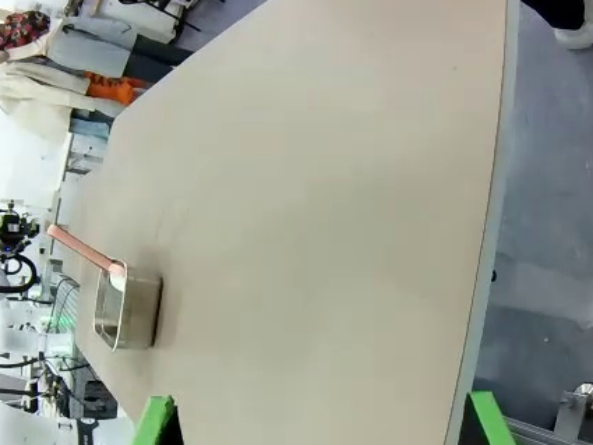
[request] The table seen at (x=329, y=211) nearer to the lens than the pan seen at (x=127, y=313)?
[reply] yes
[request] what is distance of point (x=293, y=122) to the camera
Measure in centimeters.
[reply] Point (x=293, y=122) sits about 47.9 centimeters away.
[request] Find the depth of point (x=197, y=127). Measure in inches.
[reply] 27.5 inches from the camera.
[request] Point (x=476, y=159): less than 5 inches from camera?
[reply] no
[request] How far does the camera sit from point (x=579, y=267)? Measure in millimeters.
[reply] Looks like 1033 millimeters.
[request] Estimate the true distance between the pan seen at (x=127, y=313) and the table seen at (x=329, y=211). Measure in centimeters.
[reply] About 38.0 centimeters, straight-line.
